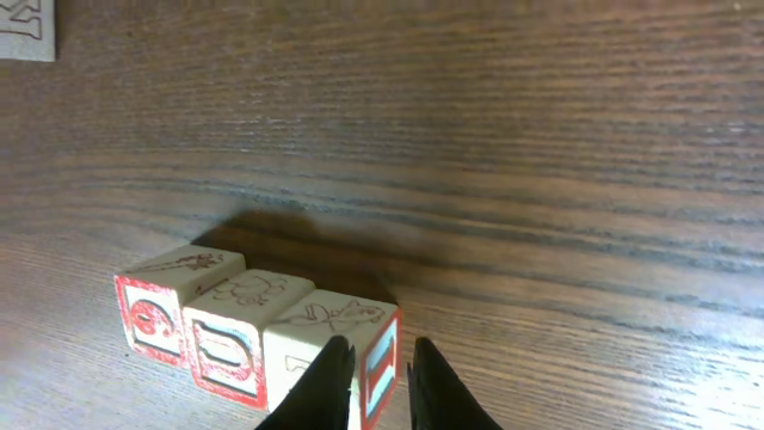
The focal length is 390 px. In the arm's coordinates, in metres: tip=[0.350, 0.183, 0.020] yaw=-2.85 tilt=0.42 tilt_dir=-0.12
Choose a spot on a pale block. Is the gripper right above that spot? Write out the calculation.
Pale block: pixel (162, 282)
Going straight down, the gripper lands at: (414, 303)
Offset right in the image: about -0.074 m
Offset up in the image: about 0.005 m
Image right, in the arm's axes = (cos(yaw), sin(yaw)) = (cos(-2.85), sin(-2.85)) = (-0.958, -0.287)
Image up, in the arm's axes = (-sin(yaw), cos(yaw)) = (0.287, -0.958)
Move = offset right * image right + offset up * image up = -0.074 * (-0.958, -0.287) + 0.005 * (0.287, -0.958) = (0.072, 0.016) m
Target = tip + move = (0.350, 0.183) + (0.072, 0.016) = (0.422, 0.199) m
Length of the move = sqrt(0.072^2 + 0.016^2) = 0.074 m
Lined up (within 0.02 m)? 0.074 >= 0.02, so no
